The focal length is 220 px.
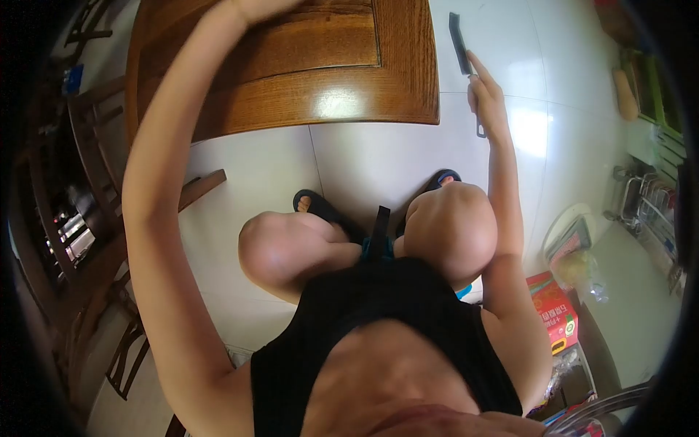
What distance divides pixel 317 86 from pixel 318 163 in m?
0.495

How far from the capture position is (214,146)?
711mm

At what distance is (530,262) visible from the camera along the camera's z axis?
766 mm

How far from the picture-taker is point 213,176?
684 millimetres

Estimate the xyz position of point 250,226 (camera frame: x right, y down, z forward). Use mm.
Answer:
(-161, 17, 332)

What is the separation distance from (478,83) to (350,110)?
222 millimetres

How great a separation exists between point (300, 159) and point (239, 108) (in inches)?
19.03

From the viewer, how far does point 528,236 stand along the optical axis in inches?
28.20

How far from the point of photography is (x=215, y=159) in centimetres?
71.8

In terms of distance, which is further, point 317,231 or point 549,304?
point 549,304

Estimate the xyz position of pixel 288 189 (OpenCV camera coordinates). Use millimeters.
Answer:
(-205, -85, 706)

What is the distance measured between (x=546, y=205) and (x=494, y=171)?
2.203 feet

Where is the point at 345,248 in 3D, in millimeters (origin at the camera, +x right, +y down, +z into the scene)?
(-13, 68, 463)

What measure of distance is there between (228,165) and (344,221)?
1.557 ft

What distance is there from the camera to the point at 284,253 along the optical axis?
31.9 cm

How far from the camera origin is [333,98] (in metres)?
0.181

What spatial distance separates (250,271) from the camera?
0.993 feet

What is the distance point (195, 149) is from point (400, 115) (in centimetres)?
89.0

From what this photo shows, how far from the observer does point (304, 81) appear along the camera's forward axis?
0.576 ft
